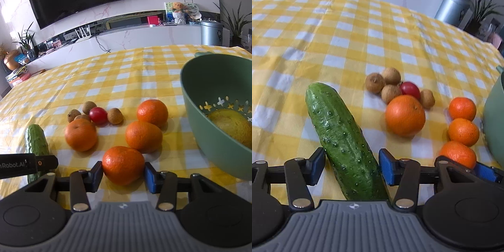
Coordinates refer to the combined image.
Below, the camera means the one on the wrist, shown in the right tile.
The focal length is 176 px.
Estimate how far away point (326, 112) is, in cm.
14.8
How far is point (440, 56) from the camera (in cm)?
33.2
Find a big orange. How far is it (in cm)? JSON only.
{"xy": [405, 115], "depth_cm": 17.8}
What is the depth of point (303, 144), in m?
0.174
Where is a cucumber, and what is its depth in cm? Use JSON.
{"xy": [340, 134], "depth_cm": 13.8}
